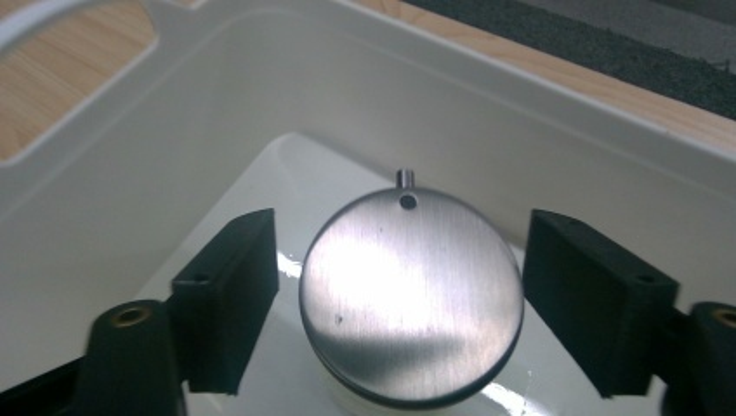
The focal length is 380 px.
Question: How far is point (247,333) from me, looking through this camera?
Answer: 0.079 meters

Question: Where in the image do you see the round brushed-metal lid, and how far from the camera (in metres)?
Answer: (414,293), 0.084 meters

